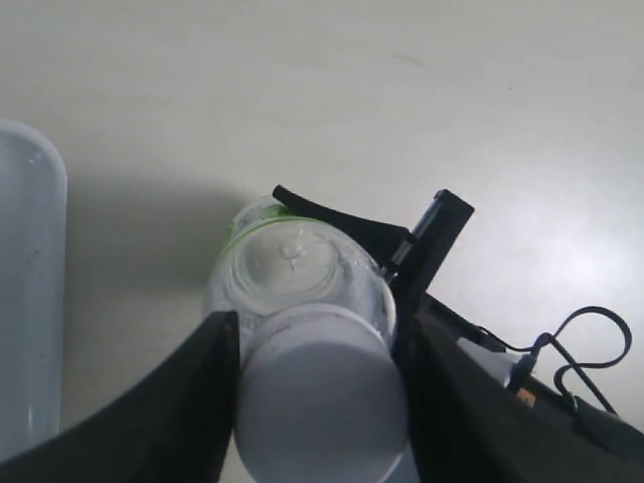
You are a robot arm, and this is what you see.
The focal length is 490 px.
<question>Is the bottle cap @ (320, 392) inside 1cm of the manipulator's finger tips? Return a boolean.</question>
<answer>false</answer>
